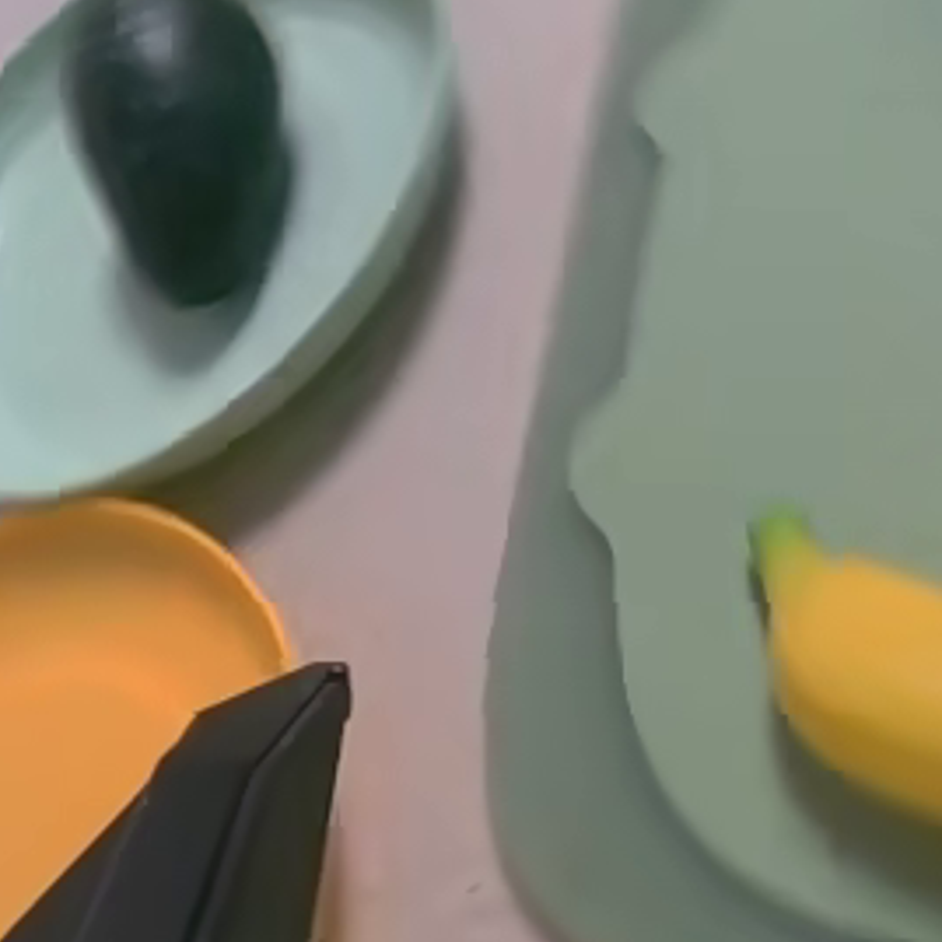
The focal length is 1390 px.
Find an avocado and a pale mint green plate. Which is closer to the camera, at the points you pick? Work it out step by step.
Avocado: at (173, 71), depth ≈ 34.0 cm
Pale mint green plate: at (40, 376), depth ≈ 38.6 cm
Comparison: 34.0 < 38.6
Closer: avocado
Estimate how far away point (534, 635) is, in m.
0.289
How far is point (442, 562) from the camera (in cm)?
30.7
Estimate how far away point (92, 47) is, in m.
0.351
